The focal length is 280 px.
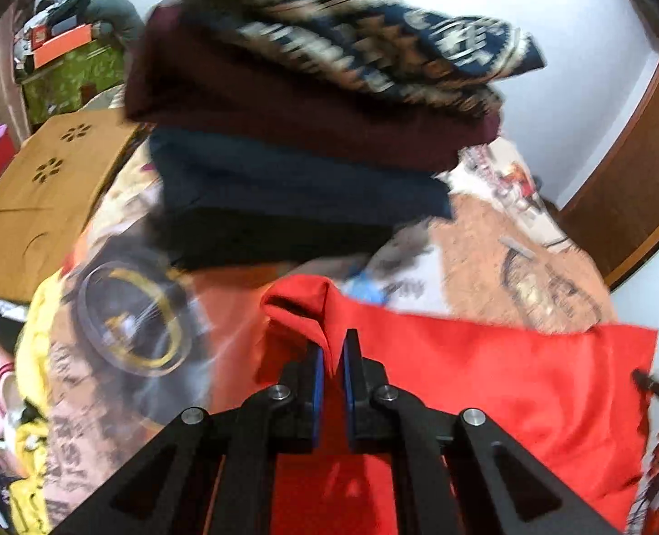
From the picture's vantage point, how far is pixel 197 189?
15.9cm

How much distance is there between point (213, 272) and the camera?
0.21 m

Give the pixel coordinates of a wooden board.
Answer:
(47, 193)

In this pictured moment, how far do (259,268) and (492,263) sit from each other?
250mm

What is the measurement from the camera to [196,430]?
56 mm

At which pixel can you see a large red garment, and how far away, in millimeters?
(493,384), 159 millimeters

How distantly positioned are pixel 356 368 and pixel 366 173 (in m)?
0.13

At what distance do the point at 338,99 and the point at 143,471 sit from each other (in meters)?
0.16

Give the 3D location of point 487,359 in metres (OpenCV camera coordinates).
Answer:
(0.114, 0.067, 0.170)

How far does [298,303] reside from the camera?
0.513 feet

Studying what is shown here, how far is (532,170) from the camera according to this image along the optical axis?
58.03 inches

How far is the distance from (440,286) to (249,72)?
22.8cm

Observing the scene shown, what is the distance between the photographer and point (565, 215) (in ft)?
5.21

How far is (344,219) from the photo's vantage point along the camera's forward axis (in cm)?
21.5

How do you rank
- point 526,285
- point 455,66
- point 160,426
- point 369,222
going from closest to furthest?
point 455,66 < point 160,426 < point 369,222 < point 526,285

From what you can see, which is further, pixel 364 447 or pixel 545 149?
pixel 545 149

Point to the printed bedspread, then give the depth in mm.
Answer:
[484, 243], 291 mm

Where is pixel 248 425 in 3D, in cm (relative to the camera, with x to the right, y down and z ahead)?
(-2.1, 4.0, 6.0)

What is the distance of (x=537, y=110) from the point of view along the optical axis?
3.631 ft

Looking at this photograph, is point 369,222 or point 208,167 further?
point 369,222
